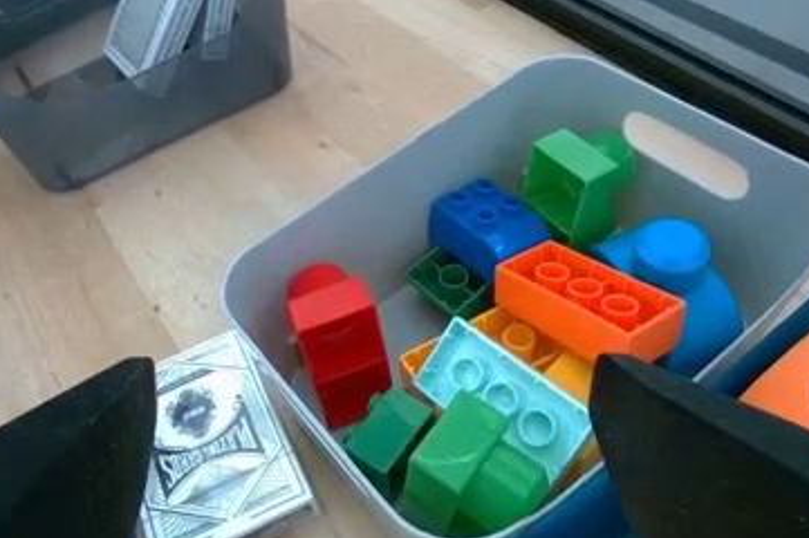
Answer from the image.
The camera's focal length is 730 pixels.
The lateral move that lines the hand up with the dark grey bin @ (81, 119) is 13 centimeters left.
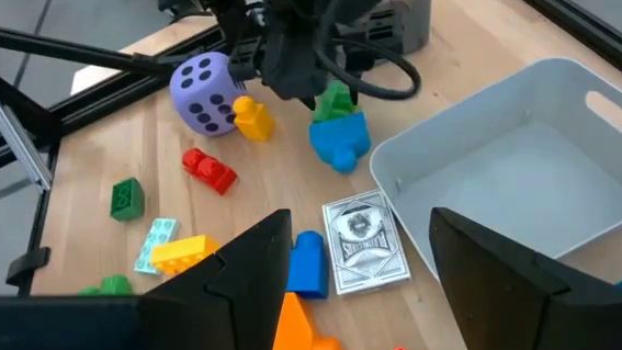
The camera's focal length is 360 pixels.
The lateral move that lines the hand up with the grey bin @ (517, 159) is 17 centimeters right.
